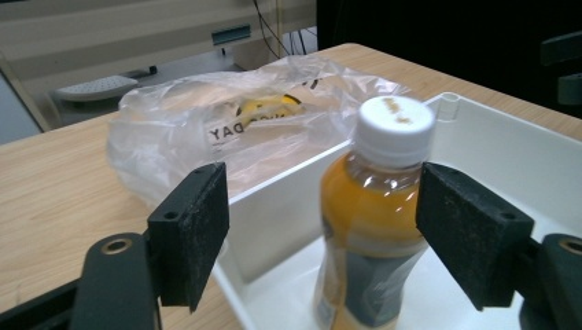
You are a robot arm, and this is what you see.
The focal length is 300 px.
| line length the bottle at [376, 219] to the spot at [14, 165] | 452 mm |
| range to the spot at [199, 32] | 1420 mm |
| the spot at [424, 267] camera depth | 246 mm |
